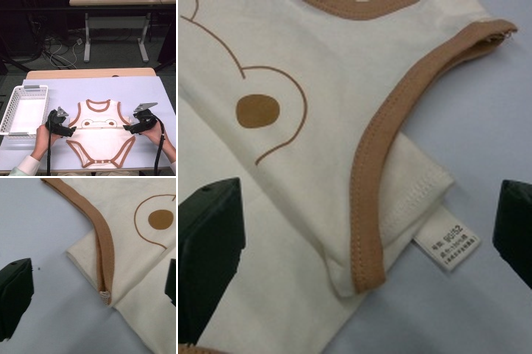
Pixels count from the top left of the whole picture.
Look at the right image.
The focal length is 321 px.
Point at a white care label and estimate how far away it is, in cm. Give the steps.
Location: (448, 245)
Edges: (426, 223), (466, 257)
Span in pixels = √((466 - 426)² + (257 - 223)²) = 52 px
Real span ≈ 2.1 cm
Depth = focal length · real span / span in pixels = 321 · 2.1 / 52 = 13.0 cm
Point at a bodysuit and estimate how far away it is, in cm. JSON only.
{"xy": [274, 111], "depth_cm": 16.3}
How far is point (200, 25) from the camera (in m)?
0.19
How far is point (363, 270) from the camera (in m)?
0.12
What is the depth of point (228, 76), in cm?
17.5
